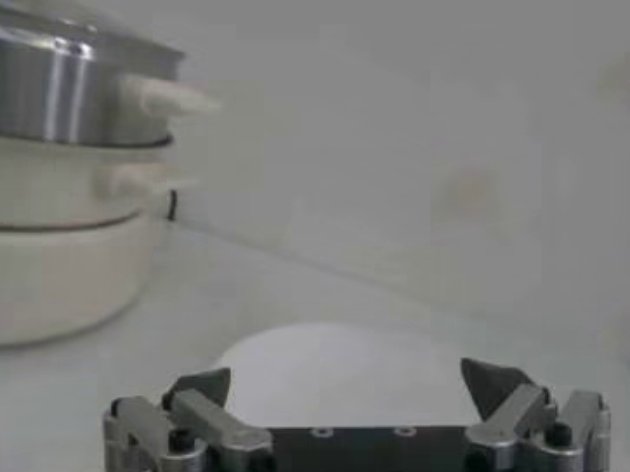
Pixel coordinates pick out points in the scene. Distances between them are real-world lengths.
The vector from point 455,337 to point 594,382 has a length of 15.0 centimeters.
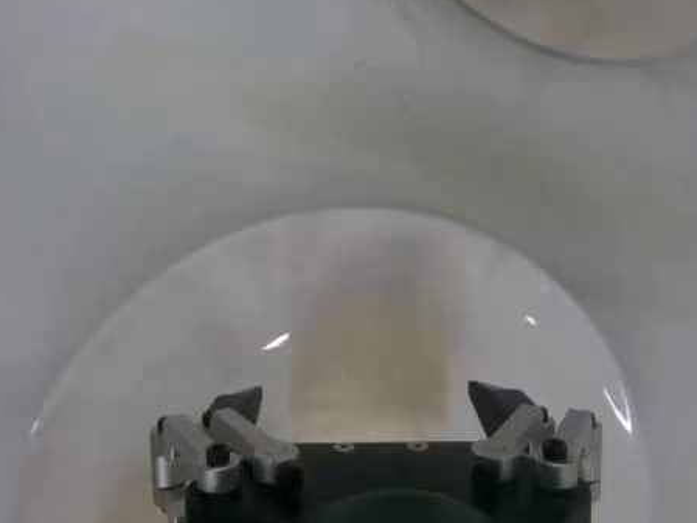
The vector from point 649,160 to point 575,98 has a length of 6.0 centimeters.
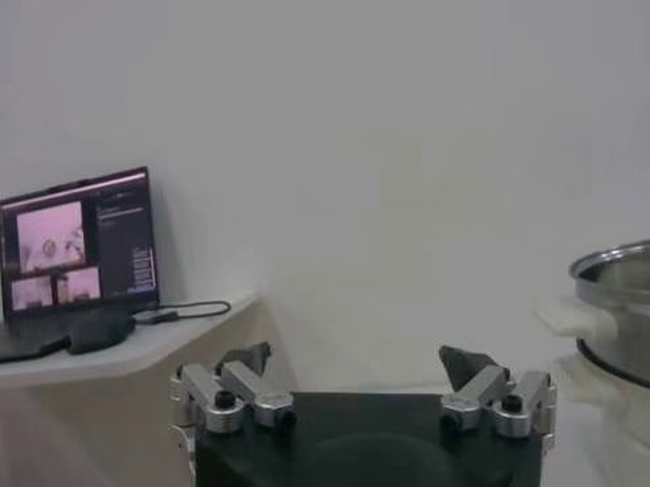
The vector from point 452,21 to point 644,416 has a length of 60.4 centimeters.
